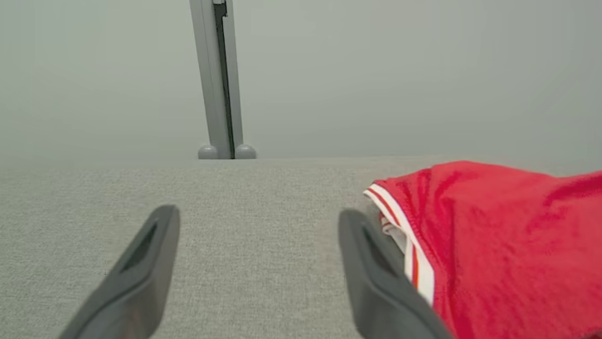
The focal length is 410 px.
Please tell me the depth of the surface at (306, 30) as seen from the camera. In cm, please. 66.1 centimeters
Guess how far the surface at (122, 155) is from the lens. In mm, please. 765 millimeters
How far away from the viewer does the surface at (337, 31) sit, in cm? 66.2 centimeters
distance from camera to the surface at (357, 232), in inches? 4.0 inches
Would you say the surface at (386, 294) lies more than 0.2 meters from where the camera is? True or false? False
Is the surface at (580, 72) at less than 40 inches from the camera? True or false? True
